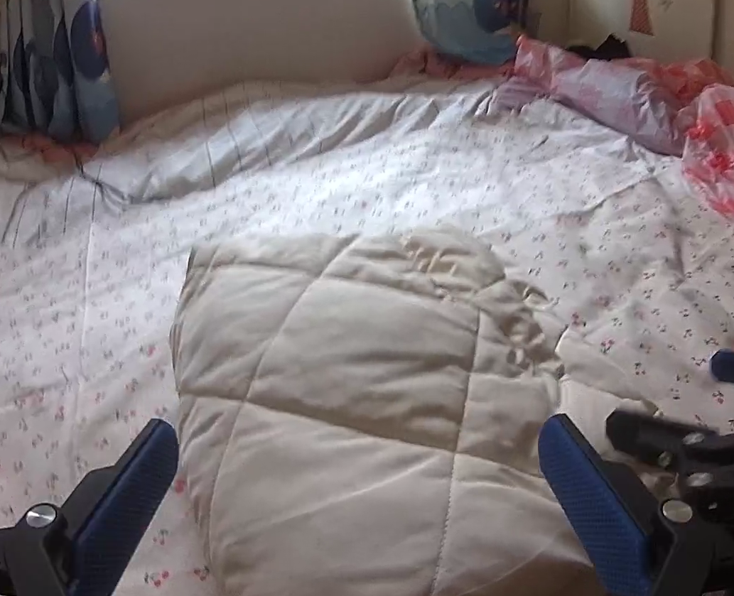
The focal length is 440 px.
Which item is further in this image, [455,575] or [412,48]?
[412,48]

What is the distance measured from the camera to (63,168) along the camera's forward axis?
73.1 cm

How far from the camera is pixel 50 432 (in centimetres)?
30.6

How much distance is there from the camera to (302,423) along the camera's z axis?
0.610ft

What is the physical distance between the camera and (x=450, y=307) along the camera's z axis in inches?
9.52

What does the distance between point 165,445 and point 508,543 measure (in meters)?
0.12

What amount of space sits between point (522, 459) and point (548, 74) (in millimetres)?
1042

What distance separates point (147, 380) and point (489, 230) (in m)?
0.42

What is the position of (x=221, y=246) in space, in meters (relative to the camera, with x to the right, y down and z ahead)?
(-0.107, -0.038, 0.311)

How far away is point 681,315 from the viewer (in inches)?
14.76

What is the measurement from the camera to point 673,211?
0.56 metres

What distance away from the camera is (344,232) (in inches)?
22.39

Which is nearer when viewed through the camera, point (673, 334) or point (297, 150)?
point (673, 334)

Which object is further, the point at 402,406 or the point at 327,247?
the point at 327,247

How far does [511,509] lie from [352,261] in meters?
0.18

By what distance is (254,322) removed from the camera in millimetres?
232

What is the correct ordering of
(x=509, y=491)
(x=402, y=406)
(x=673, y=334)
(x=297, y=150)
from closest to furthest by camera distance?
(x=509, y=491)
(x=402, y=406)
(x=673, y=334)
(x=297, y=150)

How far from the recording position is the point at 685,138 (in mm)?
706

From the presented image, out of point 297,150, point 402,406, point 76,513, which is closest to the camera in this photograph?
point 76,513

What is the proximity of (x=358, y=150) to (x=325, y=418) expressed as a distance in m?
0.71

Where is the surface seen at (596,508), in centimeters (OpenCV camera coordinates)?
(5.0, 4.5, 7.7)

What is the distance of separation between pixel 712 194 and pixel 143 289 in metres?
0.94

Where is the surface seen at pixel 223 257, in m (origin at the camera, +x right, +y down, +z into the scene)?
(-0.102, -0.029, 0.300)
